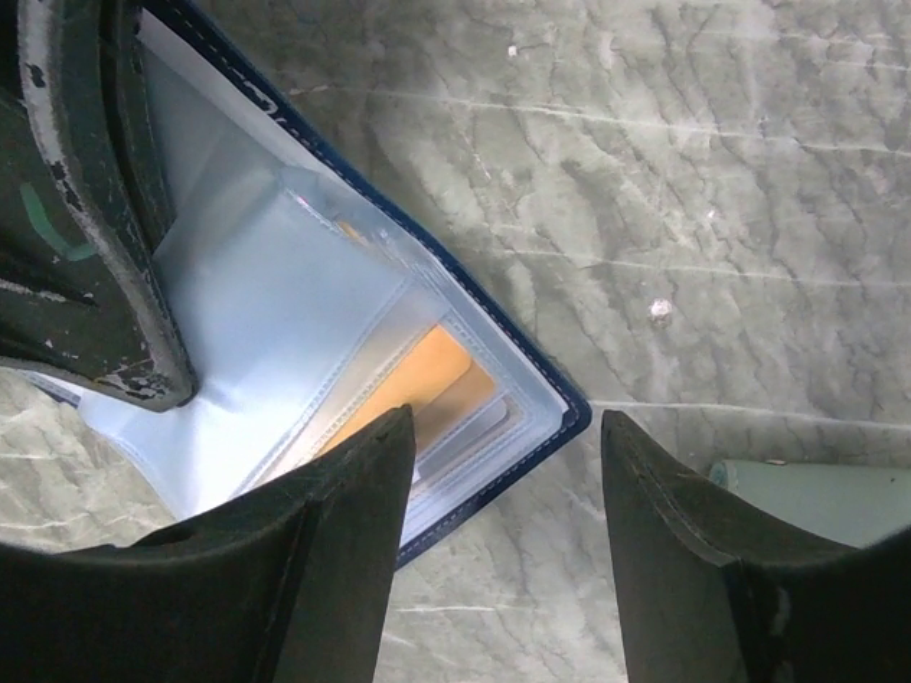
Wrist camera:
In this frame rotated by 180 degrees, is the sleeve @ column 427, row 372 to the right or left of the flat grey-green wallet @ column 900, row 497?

Right.

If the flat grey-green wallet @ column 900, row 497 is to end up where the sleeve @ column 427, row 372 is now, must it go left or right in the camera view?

Left.

